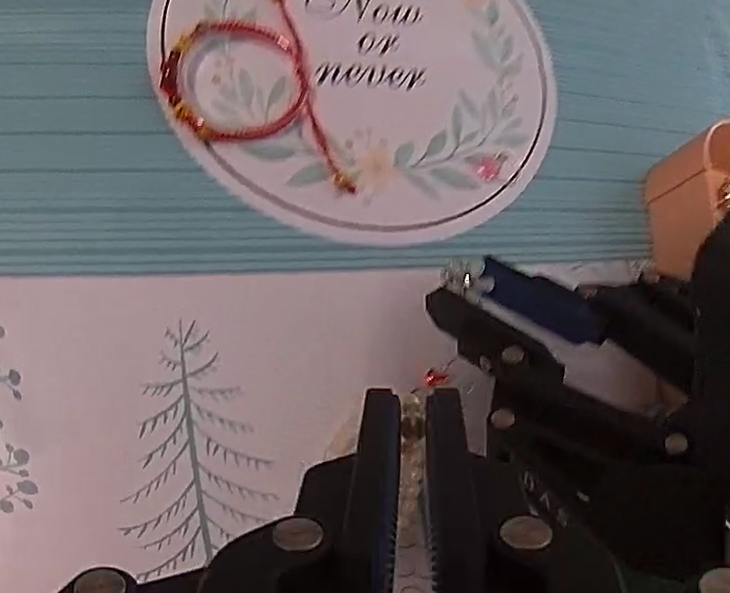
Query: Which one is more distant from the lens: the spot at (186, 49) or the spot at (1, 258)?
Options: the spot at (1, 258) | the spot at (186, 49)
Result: the spot at (186, 49)
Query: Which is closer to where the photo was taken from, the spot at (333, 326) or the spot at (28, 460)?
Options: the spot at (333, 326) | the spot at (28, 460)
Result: the spot at (28, 460)
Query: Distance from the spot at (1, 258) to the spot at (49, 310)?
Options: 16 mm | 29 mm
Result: 29 mm
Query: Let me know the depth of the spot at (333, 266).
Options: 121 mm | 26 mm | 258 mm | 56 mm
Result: 258 mm
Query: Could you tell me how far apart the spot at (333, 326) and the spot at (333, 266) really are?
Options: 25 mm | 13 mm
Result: 25 mm
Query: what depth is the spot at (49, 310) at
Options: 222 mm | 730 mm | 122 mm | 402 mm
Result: 222 mm
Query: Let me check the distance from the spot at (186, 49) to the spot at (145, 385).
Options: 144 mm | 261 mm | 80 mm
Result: 144 mm
